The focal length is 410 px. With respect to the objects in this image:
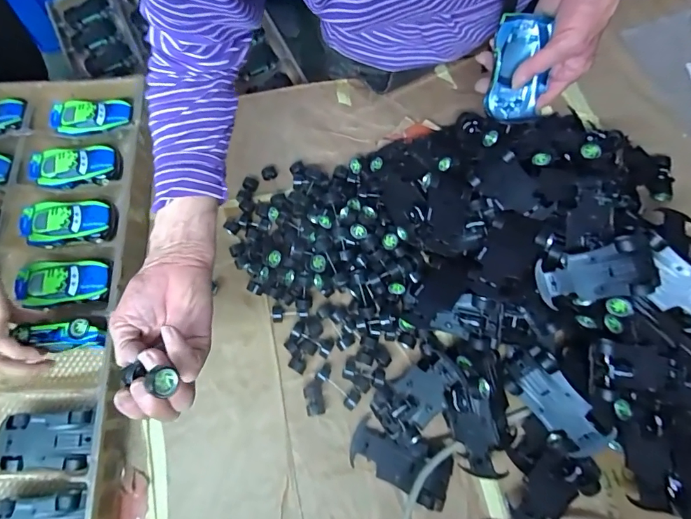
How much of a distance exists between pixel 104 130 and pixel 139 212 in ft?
0.45

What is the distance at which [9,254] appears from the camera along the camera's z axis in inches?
18.63

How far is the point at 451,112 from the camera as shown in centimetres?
59.1

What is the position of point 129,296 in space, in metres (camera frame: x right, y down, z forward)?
(-0.183, 0.031, 0.330)

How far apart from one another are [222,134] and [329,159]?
0.21 meters

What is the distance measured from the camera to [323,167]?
564mm

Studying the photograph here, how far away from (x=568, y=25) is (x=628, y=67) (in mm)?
494

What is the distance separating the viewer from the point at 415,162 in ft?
1.79

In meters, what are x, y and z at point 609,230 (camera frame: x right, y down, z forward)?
(0.276, -0.035, 0.477)

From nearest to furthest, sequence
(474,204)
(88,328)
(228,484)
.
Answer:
(88,328), (228,484), (474,204)

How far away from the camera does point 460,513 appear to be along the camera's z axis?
0.48 meters

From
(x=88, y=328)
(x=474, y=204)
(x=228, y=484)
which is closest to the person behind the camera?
(x=88, y=328)

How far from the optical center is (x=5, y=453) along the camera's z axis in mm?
414

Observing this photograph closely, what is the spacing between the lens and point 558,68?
17.28 inches

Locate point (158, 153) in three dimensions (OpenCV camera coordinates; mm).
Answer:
(-181, -103, 369)

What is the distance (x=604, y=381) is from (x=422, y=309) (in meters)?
0.19

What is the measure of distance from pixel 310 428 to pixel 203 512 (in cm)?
14.2

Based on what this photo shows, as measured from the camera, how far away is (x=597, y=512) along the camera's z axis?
49.0 centimetres

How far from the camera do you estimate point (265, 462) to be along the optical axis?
470 mm

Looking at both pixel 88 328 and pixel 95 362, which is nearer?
pixel 88 328

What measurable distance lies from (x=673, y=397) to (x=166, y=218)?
55.0 centimetres

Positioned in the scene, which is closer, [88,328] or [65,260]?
[88,328]

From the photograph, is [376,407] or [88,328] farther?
[376,407]
